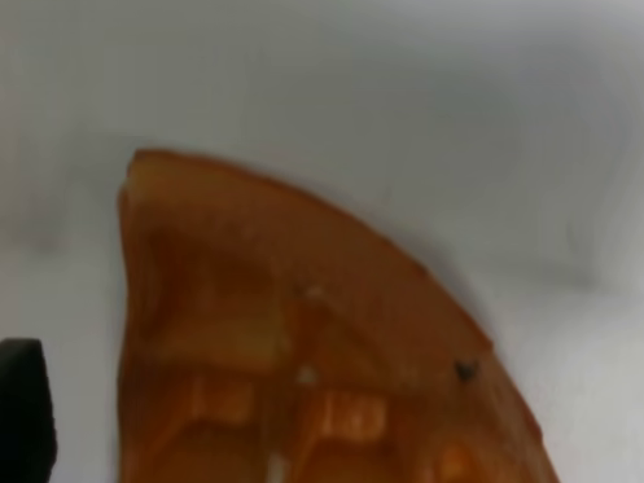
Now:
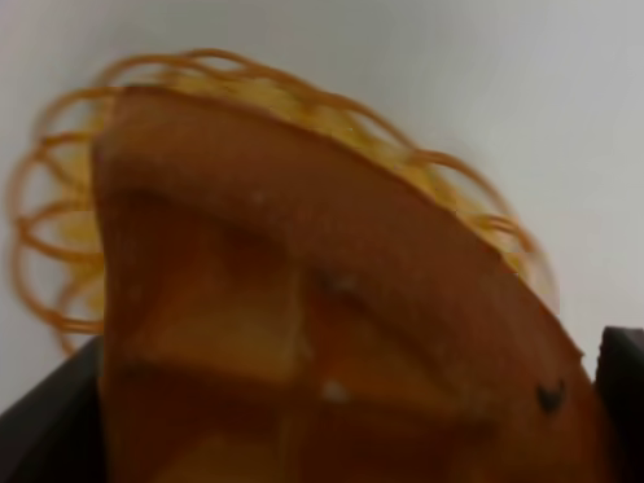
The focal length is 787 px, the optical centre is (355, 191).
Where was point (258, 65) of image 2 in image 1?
out of view
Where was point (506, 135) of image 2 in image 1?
out of view
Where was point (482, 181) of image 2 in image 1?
out of view
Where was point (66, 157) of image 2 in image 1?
out of view
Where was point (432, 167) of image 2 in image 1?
out of view
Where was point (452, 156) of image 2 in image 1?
out of view
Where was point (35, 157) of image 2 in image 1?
out of view
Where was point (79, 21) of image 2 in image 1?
out of view
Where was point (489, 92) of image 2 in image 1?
out of view
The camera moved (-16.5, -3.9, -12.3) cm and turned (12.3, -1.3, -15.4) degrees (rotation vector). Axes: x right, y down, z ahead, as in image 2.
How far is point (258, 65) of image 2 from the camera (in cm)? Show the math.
Match in image 1: out of view, so can't triangulate
Estimated depth ≈ 29.1 cm
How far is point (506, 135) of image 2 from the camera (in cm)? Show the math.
Match in image 1: out of view, so can't triangulate
Estimated depth ≈ 28.0 cm
